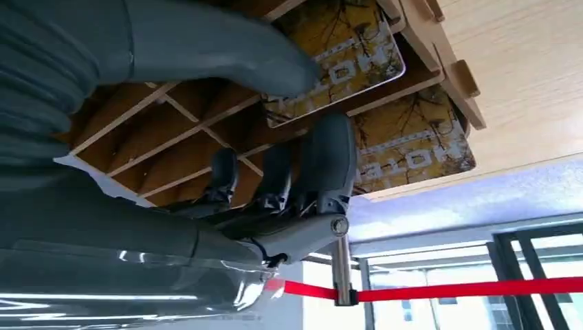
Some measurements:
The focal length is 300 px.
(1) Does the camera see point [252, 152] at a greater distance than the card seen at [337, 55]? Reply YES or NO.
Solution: YES.
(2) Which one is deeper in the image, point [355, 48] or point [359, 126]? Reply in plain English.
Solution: As for point [359, 126] and point [355, 48], the farther away is point [359, 126].
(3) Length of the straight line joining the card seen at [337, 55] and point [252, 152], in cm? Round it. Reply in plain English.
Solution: Measured point to point, the card seen at [337, 55] and point [252, 152] are 7 cm apart.
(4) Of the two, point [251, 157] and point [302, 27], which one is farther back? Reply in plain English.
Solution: In terms of distance to the camera, between point [251, 157] and point [302, 27] the larger belongs to point [251, 157].
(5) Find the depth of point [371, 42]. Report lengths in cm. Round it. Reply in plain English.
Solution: Looking through the camera, point [371, 42] is about 12 cm away.
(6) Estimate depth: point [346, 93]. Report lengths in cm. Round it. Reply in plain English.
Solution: The camera sees point [346, 93] at a depth of 12 cm.
